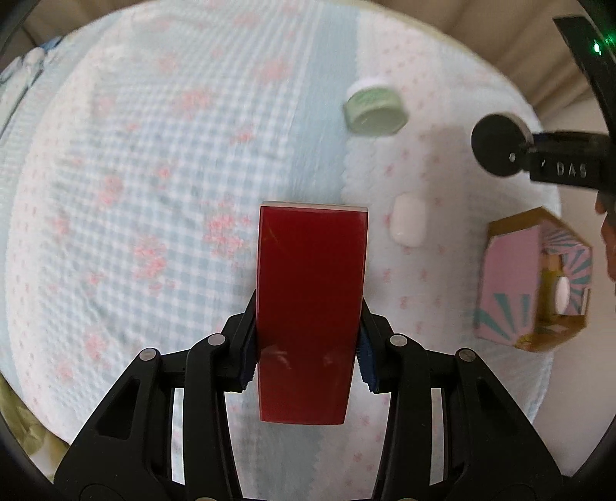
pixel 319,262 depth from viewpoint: 8.5cm.
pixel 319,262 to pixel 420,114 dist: 35.2cm.
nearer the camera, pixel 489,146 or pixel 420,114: Pixel 489,146.
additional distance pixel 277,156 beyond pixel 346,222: 16.8cm.
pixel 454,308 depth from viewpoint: 26.9cm.
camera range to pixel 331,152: 26.5cm.
